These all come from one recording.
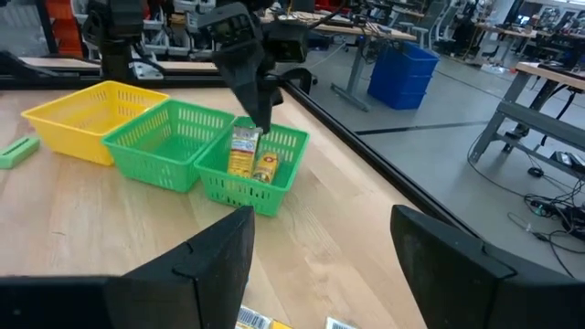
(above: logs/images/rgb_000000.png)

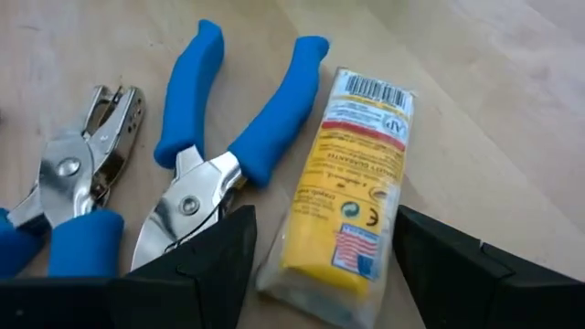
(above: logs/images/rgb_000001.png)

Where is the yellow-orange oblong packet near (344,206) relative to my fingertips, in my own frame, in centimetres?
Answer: Right by 0 cm, then up by 2 cm, then back by 2 cm
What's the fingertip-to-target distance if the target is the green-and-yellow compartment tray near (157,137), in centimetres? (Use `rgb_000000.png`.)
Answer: 40 cm
